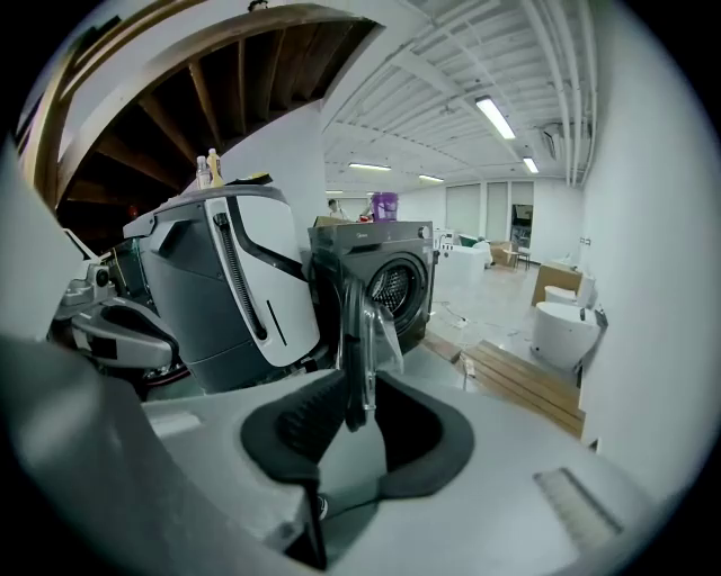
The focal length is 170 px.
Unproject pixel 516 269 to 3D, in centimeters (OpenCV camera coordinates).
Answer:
(412.3, -46.9, 357.3)

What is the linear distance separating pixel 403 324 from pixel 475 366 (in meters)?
0.644

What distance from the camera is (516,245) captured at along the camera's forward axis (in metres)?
3.500

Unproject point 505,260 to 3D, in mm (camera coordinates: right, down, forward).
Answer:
(3776, -700, 3647)

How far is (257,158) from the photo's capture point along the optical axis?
1.357 m

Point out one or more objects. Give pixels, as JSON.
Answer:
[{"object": "door", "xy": [357, 338]}]

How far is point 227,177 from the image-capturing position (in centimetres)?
127.1

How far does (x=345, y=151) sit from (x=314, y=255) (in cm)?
363.9

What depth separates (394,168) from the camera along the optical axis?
434.3cm

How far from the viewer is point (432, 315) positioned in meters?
2.055

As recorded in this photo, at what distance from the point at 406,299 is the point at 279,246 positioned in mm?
767

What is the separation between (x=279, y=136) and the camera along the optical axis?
1.391 meters

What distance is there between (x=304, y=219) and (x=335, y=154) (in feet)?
9.012

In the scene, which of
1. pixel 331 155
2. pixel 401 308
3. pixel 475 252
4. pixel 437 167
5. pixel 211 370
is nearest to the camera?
pixel 211 370

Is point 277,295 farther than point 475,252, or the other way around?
point 475,252

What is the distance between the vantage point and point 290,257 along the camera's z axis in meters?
0.722

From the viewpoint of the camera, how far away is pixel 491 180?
13.937ft

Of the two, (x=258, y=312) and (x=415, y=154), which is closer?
(x=258, y=312)
